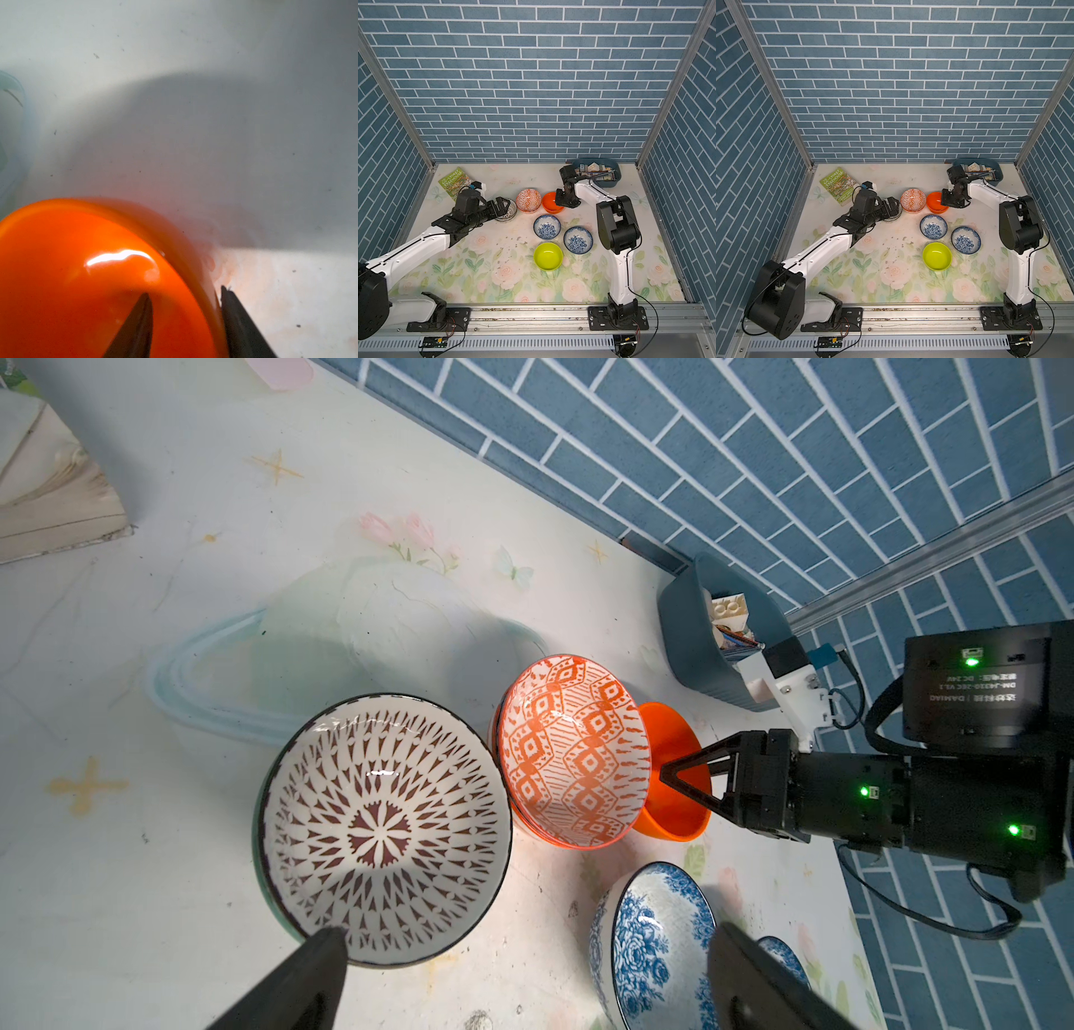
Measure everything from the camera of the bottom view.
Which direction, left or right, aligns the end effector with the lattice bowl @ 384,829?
left
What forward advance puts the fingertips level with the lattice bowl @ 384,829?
~3.9 in
